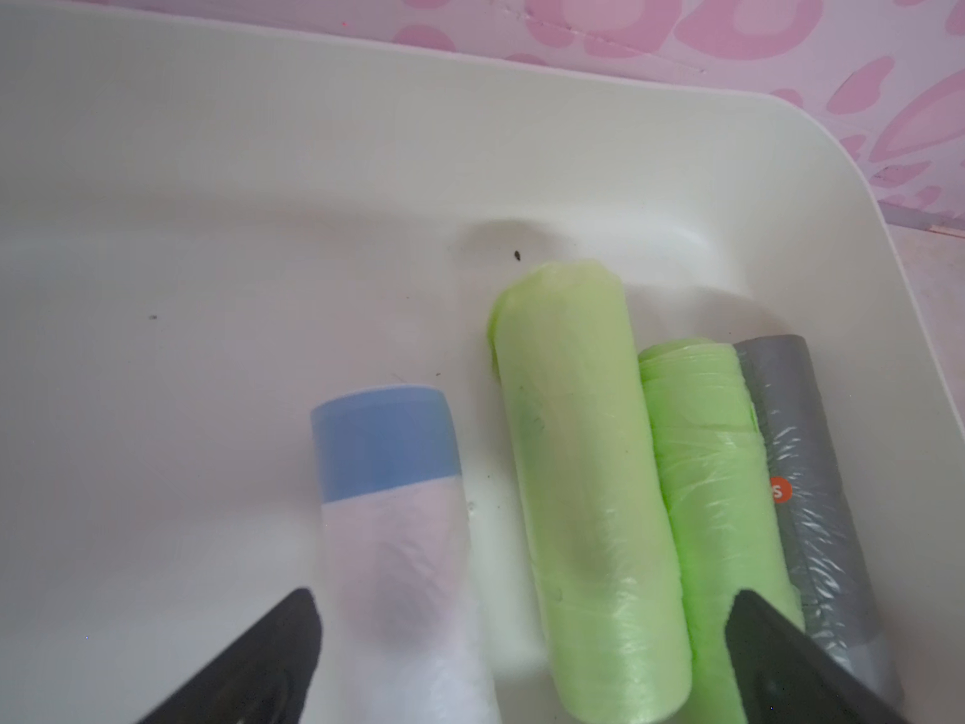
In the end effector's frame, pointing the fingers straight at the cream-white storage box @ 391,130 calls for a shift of 44 millimetres left and 92 millimetres up.
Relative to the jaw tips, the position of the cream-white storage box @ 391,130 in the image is higher.
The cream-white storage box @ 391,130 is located 143 millimetres from the end effector's fingertips.
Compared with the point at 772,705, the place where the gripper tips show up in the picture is higher.
